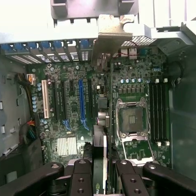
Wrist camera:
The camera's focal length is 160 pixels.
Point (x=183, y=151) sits 0.34 metres from the camera.
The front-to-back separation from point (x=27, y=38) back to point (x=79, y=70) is 0.16 metres.
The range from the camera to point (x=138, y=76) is 0.38 metres.
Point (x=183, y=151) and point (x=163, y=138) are 0.06 metres apart.
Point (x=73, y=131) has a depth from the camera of 0.37 metres.
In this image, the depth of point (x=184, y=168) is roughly 0.34 metres.
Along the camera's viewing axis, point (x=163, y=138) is 0.39 metres out.
